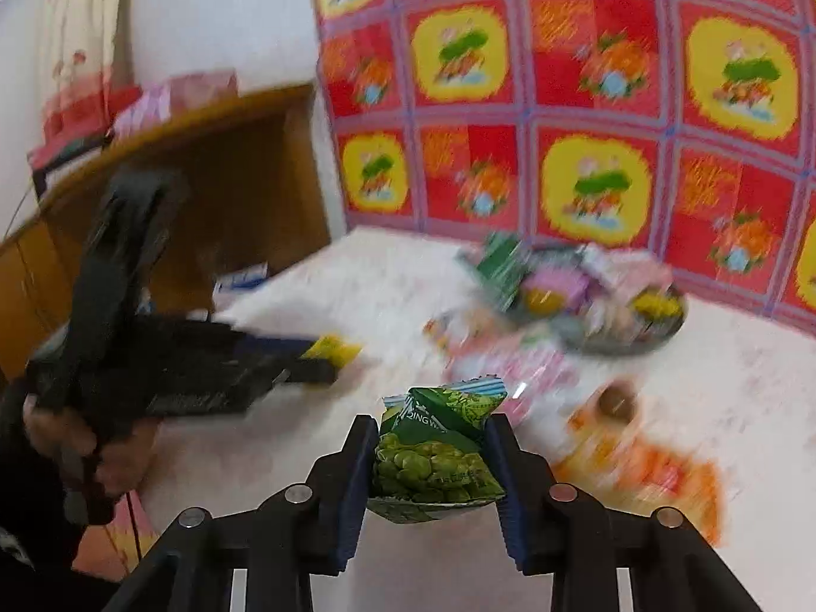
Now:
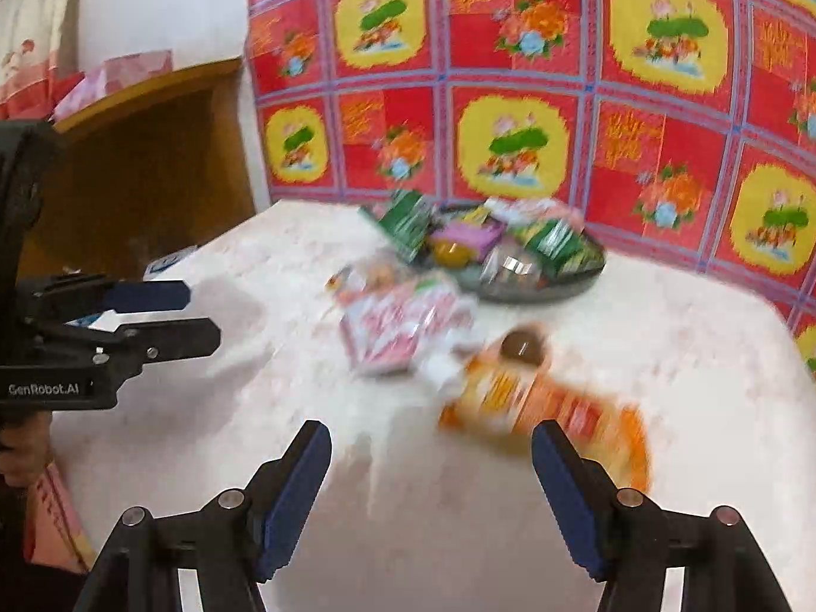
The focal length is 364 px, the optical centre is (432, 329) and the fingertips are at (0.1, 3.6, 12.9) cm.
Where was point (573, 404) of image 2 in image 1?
[665, 463]
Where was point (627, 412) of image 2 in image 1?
[706, 466]
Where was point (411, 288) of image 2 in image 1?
[516, 343]
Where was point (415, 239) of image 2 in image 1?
[511, 286]
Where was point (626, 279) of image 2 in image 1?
[704, 329]
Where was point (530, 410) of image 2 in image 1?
[628, 470]
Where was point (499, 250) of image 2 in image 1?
[601, 308]
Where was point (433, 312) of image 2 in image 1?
[543, 372]
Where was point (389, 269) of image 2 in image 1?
[487, 317]
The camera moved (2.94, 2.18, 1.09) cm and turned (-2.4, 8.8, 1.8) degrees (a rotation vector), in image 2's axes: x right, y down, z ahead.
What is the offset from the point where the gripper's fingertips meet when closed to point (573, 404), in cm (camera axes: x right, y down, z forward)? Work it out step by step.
Match in image 1: (665, 463)
Lens distortion: too large to triangulate
Depth by eye ≈ 15.0 cm
Right of the camera ≈ 6.2 cm
Down from the camera ≈ 3.3 cm
Offset = (right, down, depth) - fingertips = (6.2, 3.3, 15.0) - (0.1, 3.6, 12.9) = (6.1, -0.3, 2.1) cm
If I closed now, would that point be between the fingertips? no
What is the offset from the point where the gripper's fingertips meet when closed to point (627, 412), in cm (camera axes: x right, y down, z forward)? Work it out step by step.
Match in image 1: (706, 466)
Lens distortion: too large to triangulate
Depth by eye ≈ 15.4 cm
Right of the camera ≈ 9.4 cm
Down from the camera ≈ 4.0 cm
Offset = (right, down, depth) - fingertips = (9.4, 4.0, 15.4) - (0.1, 3.6, 12.9) = (9.3, 0.4, 2.5) cm
If I closed now, would that point be between the fingertips? no
